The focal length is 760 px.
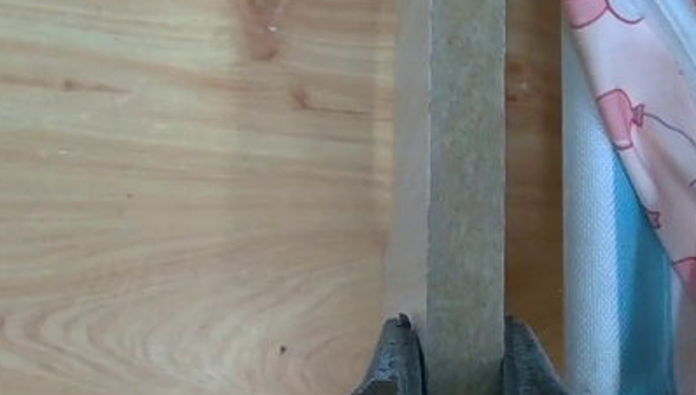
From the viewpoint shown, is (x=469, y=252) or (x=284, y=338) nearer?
(x=469, y=252)

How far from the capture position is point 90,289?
10.41 inches

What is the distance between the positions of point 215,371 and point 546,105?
0.149 meters

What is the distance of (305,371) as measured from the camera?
259mm

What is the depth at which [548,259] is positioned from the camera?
0.864 ft

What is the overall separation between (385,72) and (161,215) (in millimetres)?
91

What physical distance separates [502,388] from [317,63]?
18.9cm

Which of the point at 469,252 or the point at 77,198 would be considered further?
the point at 77,198

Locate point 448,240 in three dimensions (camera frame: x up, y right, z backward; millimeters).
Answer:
(-6, 15, -114)

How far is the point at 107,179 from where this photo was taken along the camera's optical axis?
0.886 feet

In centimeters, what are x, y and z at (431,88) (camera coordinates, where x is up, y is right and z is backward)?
(1.6, 1.3, -11.5)

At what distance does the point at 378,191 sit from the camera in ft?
0.884

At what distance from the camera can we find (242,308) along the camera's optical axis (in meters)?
0.263

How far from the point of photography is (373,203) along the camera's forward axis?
26.9 centimetres

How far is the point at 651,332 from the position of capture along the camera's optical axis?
190mm

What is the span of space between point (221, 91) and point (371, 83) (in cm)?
5.2

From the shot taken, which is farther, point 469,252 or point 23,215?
point 23,215

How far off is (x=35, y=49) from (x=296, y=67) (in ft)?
0.281

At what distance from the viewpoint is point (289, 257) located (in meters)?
0.266

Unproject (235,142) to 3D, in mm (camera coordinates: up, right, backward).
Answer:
(19, -37, -272)

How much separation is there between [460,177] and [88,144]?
0.619ft
